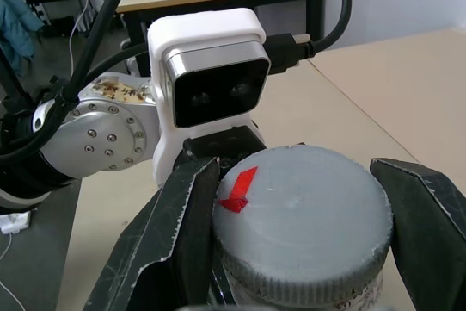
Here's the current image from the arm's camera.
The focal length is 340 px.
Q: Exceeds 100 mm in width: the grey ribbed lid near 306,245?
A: No
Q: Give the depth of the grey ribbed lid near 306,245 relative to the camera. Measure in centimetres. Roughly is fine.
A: 8 cm
